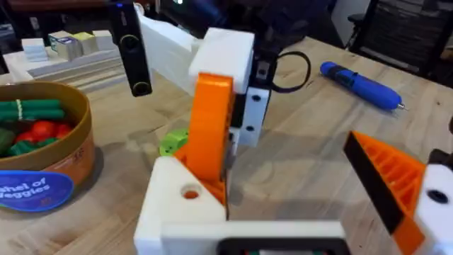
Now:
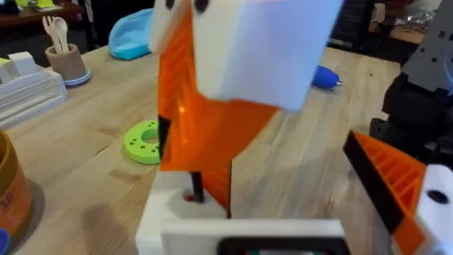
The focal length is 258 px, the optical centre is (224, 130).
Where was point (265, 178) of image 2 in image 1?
[308, 185]
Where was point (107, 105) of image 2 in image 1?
[166, 89]
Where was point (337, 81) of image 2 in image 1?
[399, 104]
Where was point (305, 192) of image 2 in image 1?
[347, 208]
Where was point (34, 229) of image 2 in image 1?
[92, 185]
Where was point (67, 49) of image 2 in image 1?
hidden
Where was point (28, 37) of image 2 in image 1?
[101, 21]
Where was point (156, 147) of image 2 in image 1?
hidden
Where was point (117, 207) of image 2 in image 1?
hidden
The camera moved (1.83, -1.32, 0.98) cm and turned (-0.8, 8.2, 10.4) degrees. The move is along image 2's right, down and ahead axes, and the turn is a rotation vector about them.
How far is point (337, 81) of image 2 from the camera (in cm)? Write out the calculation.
Same point in image 1: (399, 104)
Lens distortion: small
Without the rotation = (399, 104) rotated by (0.8, -8.2, -10.4) degrees = (343, 77)
Shift in x = 343 − 337 = 6 px, too small to triangulate
Depth ≈ 62.2 cm
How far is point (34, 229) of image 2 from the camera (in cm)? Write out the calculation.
Same point in image 1: (92, 185)
Lens distortion: small
Without the rotation = (92, 185) rotated by (0.8, -8.2, -10.4) degrees = (56, 214)
Shift in x = 56 − 34 = 22 px
Pixels from centre = 56 − 224 = -168 px
Depth = (focal length × move right − pixels from centre × move ahead) ÷ shift = (258 × 1.83 − (-168) × 0.98) ÷ 22 = (472.14 − (-164.64)) ÷ 22 = 636.78 ÷ 22 = 28.9 cm
